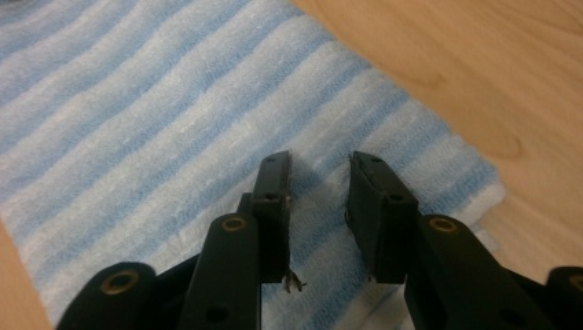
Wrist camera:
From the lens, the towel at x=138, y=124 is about 11.9 cm away.
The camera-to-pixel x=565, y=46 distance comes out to 12.7 cm.
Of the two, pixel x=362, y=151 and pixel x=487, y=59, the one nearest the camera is pixel x=362, y=151.
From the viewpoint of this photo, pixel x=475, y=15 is 13.5 cm away.
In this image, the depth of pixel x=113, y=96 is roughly 12.7 cm.
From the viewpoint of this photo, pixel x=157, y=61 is 13.2 cm away.
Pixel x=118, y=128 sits 12.0 cm from the camera.
